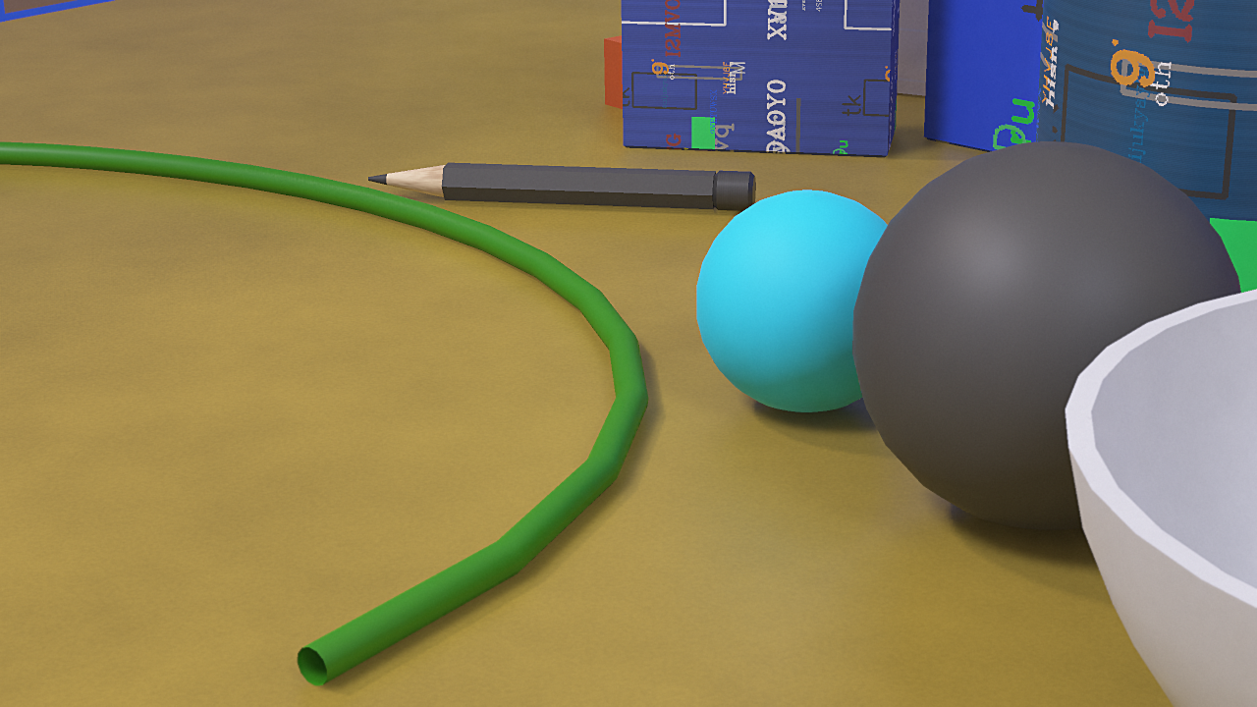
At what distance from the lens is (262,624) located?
1.013 ft

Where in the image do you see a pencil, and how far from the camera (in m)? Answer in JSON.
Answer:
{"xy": [580, 186], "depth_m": 0.503}

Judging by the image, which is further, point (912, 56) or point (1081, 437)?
point (912, 56)

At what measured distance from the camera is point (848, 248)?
0.36 m

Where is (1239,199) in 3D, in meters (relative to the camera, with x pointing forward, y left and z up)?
(0.382, -0.111, 0.028)

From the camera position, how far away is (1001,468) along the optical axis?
31.0 centimetres

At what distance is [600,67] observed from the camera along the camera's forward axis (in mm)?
649

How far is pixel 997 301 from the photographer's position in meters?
0.30

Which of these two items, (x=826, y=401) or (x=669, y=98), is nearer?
(x=826, y=401)

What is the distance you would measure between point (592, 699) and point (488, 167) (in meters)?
0.24

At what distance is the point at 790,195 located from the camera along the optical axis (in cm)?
37.3

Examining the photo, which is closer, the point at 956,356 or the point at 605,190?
the point at 956,356

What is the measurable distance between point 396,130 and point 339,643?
306mm

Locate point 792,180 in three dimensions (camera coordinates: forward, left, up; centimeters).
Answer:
(52.7, -4.1, 4.3)

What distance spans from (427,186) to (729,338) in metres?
0.16

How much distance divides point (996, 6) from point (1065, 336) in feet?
0.83

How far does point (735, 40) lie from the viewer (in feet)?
1.78

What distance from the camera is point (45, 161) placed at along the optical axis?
21.49 inches
